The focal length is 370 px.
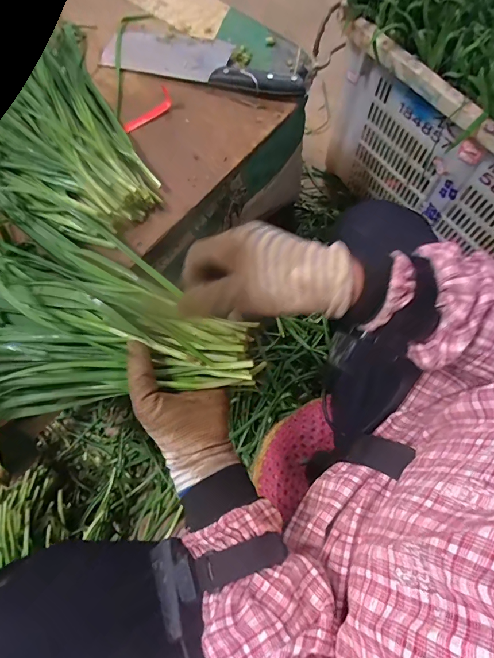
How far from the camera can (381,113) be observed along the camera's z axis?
654mm

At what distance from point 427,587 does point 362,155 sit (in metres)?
0.770

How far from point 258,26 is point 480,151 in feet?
1.220

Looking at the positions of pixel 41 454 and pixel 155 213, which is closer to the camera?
pixel 155 213

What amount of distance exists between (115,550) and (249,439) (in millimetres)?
299

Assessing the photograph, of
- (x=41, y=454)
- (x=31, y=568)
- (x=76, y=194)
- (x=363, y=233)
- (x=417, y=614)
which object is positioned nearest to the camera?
(x=417, y=614)

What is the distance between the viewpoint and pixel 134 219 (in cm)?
41.7

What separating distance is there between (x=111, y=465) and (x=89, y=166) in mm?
518

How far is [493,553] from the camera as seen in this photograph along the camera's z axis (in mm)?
155

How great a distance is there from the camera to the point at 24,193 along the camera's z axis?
0.414 meters

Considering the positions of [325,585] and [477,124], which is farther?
[477,124]

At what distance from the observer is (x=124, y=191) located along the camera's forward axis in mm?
391

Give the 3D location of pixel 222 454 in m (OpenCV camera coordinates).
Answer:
(-0.022, 0.113, 0.333)

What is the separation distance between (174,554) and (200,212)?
0.436 metres

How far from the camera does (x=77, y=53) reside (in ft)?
1.618

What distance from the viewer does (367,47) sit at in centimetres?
58.4

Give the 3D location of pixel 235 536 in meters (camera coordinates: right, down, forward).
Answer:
(-0.009, 0.160, 0.285)

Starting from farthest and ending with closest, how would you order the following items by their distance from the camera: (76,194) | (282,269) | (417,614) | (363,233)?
1. (363,233)
2. (76,194)
3. (282,269)
4. (417,614)

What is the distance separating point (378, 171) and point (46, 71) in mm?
596

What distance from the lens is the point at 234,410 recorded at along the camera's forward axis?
0.643m

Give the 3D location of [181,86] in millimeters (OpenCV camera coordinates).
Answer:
(-85, -313, 476)

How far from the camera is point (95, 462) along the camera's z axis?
2.237ft
